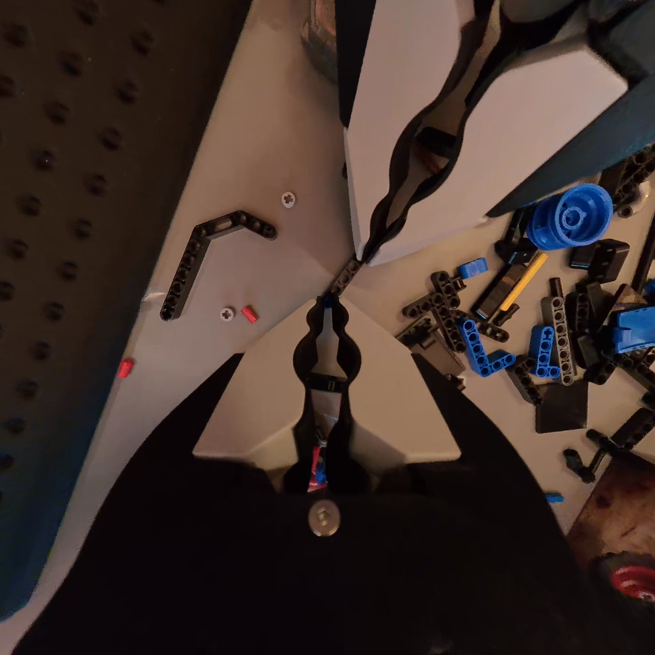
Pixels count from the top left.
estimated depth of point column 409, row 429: 6.9 cm
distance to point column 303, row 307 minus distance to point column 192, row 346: -3.9 cm
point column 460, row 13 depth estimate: 6.4 cm
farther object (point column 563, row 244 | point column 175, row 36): point column 563, row 244
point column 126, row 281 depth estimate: 14.2 cm
